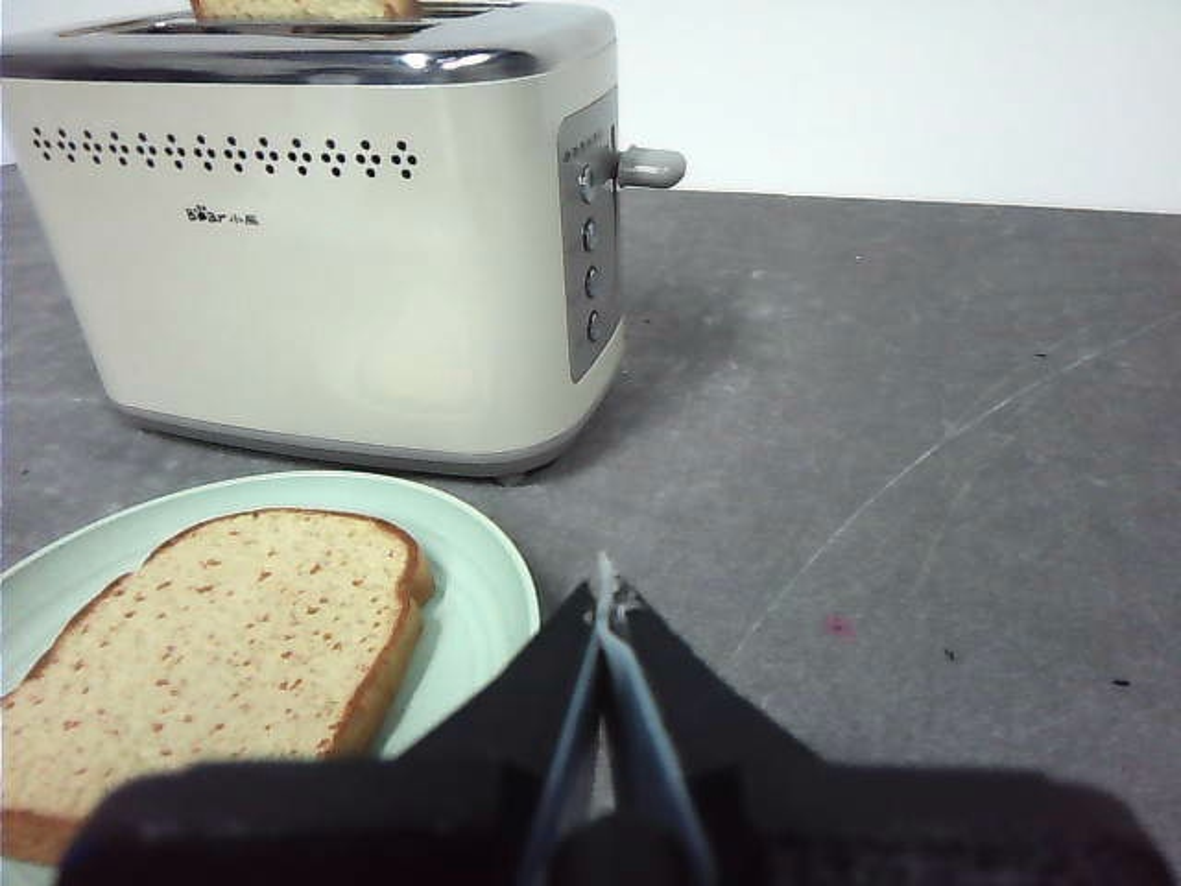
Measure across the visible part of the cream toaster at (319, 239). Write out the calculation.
True span: about 24.2 cm
Edge pixels: (48, 239), (619, 239)
Span in pixels = 619 - 48 = 571 px
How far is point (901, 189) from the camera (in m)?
0.70
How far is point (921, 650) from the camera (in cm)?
28.7
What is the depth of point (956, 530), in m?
0.34
